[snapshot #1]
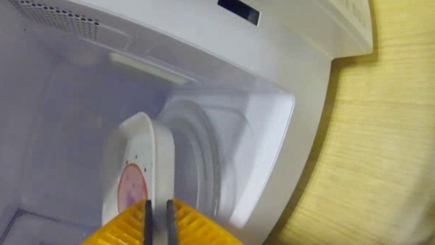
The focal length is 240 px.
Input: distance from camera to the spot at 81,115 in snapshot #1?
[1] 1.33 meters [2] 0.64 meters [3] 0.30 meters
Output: 3
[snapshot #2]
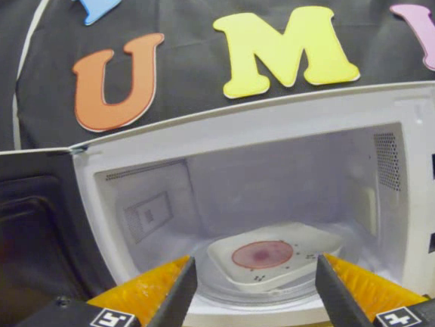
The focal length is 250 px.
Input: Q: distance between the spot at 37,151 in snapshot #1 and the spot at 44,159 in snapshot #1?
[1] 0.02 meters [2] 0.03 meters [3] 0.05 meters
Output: 1
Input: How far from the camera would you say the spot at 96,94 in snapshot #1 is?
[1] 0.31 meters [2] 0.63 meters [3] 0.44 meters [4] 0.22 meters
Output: 1
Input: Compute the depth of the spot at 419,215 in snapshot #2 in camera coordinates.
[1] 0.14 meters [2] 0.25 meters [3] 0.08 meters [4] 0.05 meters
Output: 1
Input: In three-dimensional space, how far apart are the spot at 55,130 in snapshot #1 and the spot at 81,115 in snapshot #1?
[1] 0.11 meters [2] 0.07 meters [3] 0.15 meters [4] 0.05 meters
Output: 4
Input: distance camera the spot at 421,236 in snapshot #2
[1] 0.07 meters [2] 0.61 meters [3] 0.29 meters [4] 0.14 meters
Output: 4
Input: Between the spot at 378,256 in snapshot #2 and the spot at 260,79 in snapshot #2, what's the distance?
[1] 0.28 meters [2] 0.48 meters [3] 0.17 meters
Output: 2
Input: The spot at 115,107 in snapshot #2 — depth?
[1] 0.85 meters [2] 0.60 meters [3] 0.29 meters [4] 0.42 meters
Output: 2
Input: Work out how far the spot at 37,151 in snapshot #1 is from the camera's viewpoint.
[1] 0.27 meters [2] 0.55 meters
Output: 1
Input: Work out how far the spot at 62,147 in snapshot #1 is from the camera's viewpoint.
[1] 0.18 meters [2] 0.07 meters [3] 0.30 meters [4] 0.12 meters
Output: 3
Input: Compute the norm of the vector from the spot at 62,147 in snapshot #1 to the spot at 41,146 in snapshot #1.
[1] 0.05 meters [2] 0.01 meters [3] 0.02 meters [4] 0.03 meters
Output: 4
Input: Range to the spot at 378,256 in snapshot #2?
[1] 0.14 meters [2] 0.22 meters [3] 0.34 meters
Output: 2
